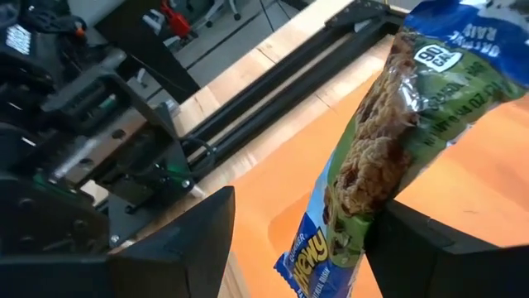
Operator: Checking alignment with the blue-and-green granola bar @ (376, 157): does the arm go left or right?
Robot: Confirmed: right.
